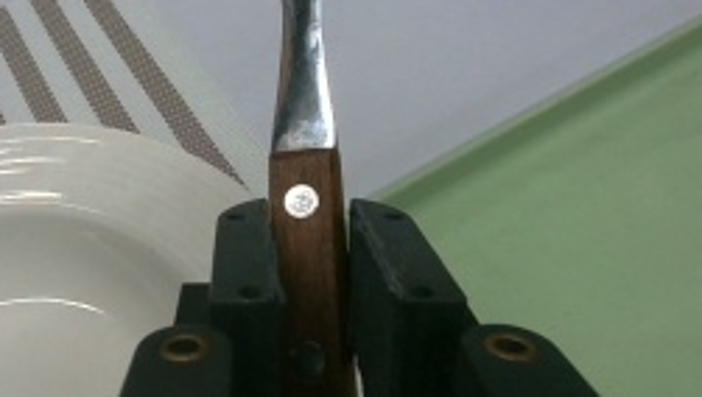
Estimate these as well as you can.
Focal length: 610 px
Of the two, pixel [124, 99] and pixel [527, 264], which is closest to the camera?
Pixel [527, 264].
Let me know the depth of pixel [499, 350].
Approximately 7.1 cm.
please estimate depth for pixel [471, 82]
Approximately 26.2 cm.
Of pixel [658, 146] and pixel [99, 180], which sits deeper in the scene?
Pixel [658, 146].
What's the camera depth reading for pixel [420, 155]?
Approximately 24.0 cm.
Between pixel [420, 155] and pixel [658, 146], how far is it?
Approximately 8.8 cm.
